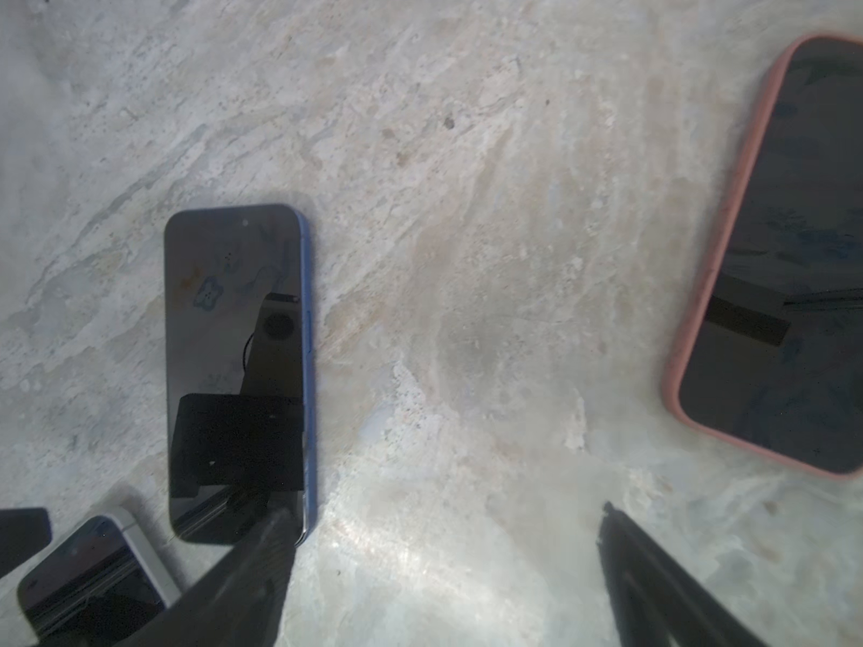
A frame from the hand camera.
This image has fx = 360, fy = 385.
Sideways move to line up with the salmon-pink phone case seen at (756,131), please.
Approximately 122 millimeters right.
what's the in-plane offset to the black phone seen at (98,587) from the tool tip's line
164 millimeters left and 95 millimeters down to line up with the black phone seen at (98,587).
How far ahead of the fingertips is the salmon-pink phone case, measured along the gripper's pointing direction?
94 millimeters or so.
